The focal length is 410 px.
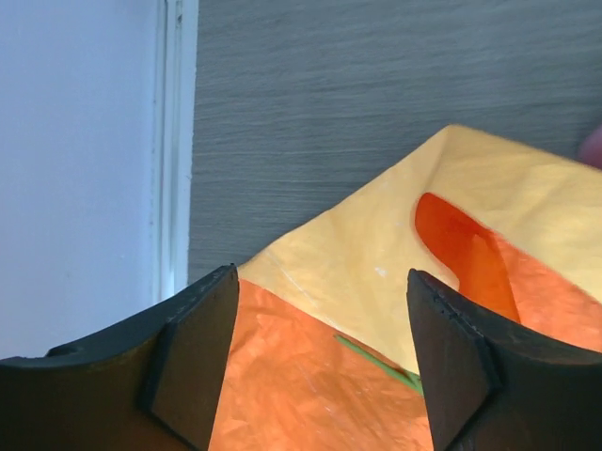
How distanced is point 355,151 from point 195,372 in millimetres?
251

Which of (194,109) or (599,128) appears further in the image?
(194,109)

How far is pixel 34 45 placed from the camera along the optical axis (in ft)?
1.101

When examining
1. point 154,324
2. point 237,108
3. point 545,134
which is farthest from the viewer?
point 237,108

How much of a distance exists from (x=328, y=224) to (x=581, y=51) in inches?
8.50

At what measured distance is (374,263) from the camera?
11.78 inches

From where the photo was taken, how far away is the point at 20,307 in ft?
1.095

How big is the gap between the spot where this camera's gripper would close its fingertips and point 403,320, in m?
0.167

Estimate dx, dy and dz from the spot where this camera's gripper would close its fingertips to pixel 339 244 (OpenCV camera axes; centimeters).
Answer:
(2.4, -0.4, 17.1)

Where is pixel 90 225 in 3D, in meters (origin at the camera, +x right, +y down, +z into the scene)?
(-0.195, 0.000, 0.390)

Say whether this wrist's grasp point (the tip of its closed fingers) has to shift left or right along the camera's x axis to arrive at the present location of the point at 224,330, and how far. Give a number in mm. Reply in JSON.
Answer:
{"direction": "left", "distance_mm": 31}

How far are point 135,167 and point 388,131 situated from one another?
0.881ft

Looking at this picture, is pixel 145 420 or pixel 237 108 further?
pixel 237 108

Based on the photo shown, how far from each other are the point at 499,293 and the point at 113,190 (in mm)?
359

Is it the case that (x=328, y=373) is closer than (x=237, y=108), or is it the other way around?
(x=328, y=373)

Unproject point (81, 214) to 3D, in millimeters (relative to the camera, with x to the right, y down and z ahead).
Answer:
(-199, -10, 382)

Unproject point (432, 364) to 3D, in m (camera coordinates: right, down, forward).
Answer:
(0.037, 0.040, 0.113)

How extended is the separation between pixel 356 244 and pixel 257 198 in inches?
4.05

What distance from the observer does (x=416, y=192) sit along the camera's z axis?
0.278m

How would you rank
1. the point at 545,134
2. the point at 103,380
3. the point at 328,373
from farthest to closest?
1. the point at 328,373
2. the point at 545,134
3. the point at 103,380

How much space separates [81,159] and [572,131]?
1.308 ft

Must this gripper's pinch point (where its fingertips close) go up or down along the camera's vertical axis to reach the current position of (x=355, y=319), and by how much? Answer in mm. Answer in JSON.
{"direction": "down", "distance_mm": 53}

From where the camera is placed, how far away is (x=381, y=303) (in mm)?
299

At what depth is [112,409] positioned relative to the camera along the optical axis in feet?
0.215

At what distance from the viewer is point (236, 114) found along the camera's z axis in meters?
0.369

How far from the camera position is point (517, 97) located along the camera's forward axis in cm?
27.7

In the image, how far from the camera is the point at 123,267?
429 mm
